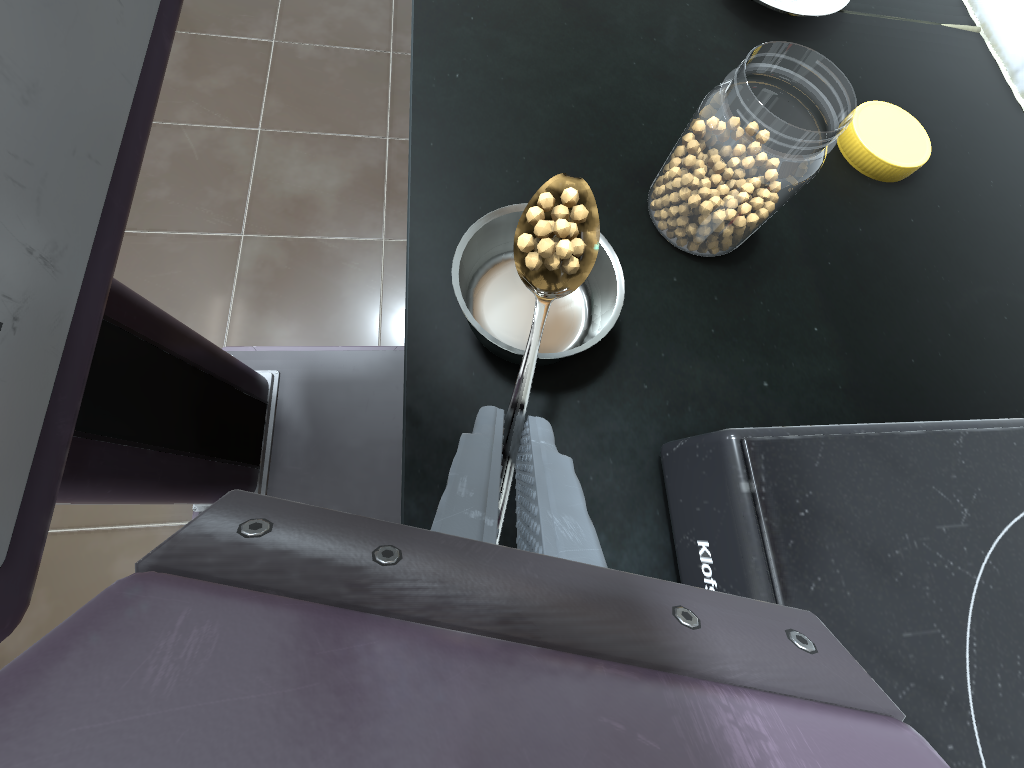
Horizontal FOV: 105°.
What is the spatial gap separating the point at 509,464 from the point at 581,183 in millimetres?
135

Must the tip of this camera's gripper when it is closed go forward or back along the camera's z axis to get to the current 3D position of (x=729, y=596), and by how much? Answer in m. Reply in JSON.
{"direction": "back", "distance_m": 0.110}

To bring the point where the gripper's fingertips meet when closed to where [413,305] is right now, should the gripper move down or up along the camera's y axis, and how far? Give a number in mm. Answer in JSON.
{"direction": "up", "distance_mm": 74}

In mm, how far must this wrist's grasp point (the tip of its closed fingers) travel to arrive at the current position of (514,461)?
12

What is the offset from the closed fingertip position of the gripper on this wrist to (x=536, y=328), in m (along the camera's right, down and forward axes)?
(0.012, -0.048, -0.009)

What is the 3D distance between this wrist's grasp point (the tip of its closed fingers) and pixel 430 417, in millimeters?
70

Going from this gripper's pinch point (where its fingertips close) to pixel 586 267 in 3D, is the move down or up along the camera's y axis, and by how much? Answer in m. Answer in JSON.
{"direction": "up", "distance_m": 0.079}

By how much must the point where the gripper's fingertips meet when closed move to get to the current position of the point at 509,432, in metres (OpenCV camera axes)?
(0.000, -0.002, -0.005)

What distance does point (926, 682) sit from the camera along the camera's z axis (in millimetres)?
165

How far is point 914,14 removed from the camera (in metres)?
0.427

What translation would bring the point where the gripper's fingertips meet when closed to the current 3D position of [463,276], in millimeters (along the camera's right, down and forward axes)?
(-28, -88, 55)

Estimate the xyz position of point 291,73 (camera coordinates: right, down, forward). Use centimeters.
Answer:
(-76.2, -107.2, 137.5)

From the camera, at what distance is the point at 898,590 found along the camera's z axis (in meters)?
0.175

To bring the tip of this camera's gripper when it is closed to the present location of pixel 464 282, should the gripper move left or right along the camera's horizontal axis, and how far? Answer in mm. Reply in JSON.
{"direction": "left", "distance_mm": 28}

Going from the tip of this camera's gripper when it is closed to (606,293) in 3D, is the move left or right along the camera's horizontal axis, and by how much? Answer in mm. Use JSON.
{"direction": "right", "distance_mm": 59}

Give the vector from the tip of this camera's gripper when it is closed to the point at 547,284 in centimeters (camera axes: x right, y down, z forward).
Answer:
(1.8, -7.1, 0.5)

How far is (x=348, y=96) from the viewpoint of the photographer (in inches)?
54.29

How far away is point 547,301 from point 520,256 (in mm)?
27

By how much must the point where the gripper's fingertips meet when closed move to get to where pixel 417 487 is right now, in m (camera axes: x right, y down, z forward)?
(-0.052, 0.034, 0.039)
